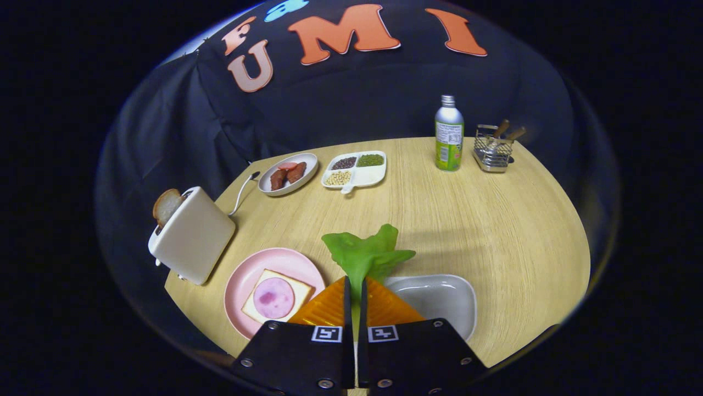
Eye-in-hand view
more distant of the round wooden table near (494, 231) / pixel (342, 330) ... The round wooden table near (494, 231).
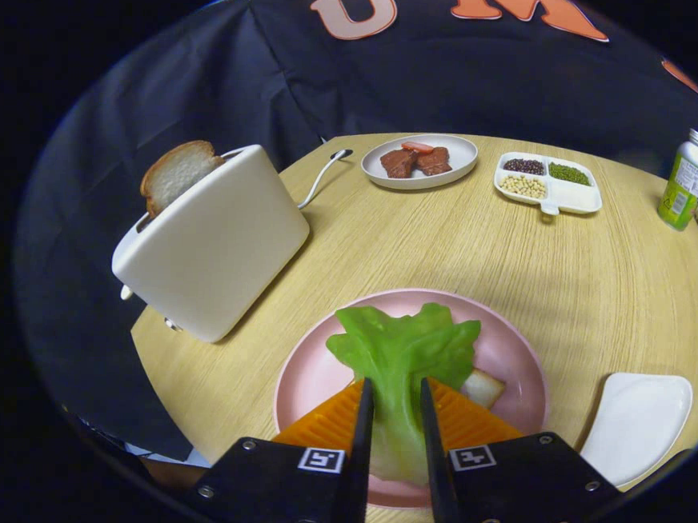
more distant of the leafy greens near (400, 361) / the round wooden table near (579, 281) ... The round wooden table.
